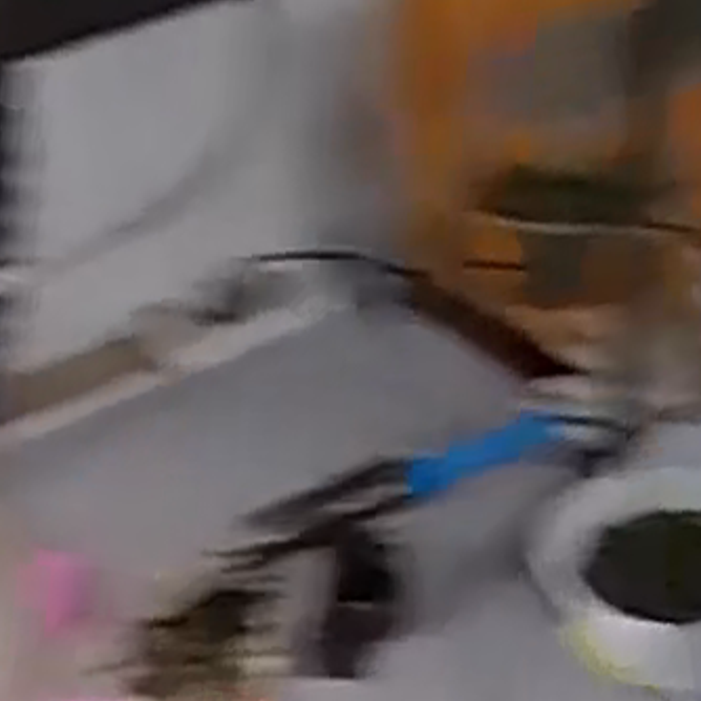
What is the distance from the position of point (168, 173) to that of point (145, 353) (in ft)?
1.07

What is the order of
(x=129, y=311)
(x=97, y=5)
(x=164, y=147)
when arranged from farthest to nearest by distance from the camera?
1. (x=129, y=311)
2. (x=164, y=147)
3. (x=97, y=5)

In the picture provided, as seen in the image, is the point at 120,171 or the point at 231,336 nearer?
the point at 120,171

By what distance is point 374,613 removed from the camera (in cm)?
106.7

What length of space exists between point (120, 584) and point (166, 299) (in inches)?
15.39

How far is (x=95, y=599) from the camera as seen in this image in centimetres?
111.0

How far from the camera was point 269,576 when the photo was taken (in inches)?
43.56

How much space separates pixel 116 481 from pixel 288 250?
10.29 inches

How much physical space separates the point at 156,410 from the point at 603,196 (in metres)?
0.55

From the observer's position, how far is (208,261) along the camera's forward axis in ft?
4.61

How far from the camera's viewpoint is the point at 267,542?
1106 millimetres

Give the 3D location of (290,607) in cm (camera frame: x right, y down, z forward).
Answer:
(-4.2, 18.0, 108.1)

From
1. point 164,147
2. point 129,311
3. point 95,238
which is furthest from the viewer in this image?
point 129,311

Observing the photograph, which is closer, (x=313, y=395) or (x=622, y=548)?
(x=622, y=548)

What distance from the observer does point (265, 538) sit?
1097mm

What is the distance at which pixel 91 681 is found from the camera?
1072mm

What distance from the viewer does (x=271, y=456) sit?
4.761ft

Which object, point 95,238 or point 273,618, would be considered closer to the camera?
point 273,618

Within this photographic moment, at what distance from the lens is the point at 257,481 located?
4.782 ft

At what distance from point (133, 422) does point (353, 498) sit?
37.1cm

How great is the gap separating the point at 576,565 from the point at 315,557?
192 mm

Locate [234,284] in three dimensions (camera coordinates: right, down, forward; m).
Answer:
(-0.108, -0.061, 1.456)

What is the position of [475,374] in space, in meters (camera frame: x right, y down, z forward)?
(0.116, 0.023, 1.446)
